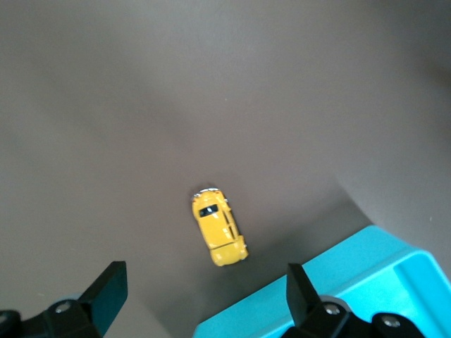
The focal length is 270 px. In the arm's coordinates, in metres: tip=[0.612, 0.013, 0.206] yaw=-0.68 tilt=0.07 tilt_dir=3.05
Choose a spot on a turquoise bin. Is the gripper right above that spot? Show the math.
Turquoise bin: pixel (371, 270)
Where the gripper would land: (227, 190)
Error right in the image ≈ 0.155 m
Error up in the image ≈ -0.064 m
Image right, in the arm's axes = (cos(yaw), sin(yaw)) = (cos(-0.68), sin(-0.68)) = (0.778, -0.629)
Image up, in the arm's axes = (-sin(yaw), cos(yaw)) = (0.629, 0.778)
Move = error right * image right + error up * image up = 0.155 * (0.778, -0.629) + (-0.064) * (0.629, 0.778) = (0.080, -0.147) m
Target = tip + move = (0.612, 0.013) + (0.080, -0.147) = (0.692, -0.134) m
Distance to move = sqrt(0.080^2 + (-0.147)^2) = 0.167 m
Lined up (within 0.02 m)? 0.167 >= 0.02, so no
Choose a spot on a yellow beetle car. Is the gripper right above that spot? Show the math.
Yellow beetle car: pixel (212, 211)
Where the gripper would land: (227, 190)
Error right in the image ≈ -0.018 m
Error up in the image ≈ -0.022 m
Image right, in the arm's axes = (cos(yaw), sin(yaw)) = (cos(-0.68), sin(-0.68)) = (0.778, -0.629)
Image up, in the arm's axes = (-sin(yaw), cos(yaw)) = (0.629, 0.778)
Move = error right * image right + error up * image up = -0.018 * (0.778, -0.629) + (-0.022) * (0.629, 0.778) = (-0.028, -0.006) m
Target = tip + move = (0.612, 0.013) + (-0.028, -0.006) = (0.584, 0.007) m
Distance to move = sqrt((-0.028)^2 + (-0.006)^2) = 0.029 m
Lined up (within 0.02 m)? 0.029 >= 0.02, so no
